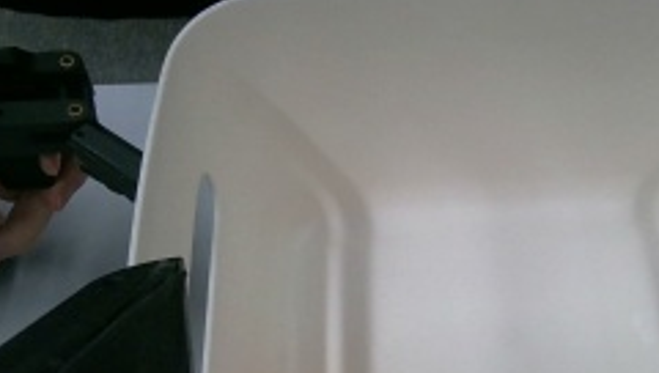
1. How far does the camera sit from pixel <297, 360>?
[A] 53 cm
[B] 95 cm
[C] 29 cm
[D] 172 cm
[C] 29 cm
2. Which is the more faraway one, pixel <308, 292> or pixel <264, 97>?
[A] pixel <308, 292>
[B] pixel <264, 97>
[A] pixel <308, 292>
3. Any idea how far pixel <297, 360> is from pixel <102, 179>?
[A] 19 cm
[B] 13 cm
[B] 13 cm
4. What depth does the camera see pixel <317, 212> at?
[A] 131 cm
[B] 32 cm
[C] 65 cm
[B] 32 cm
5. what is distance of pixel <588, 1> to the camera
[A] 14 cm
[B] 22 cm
[B] 22 cm
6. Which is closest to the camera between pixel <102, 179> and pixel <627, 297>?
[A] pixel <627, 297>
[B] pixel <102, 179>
[B] pixel <102, 179>
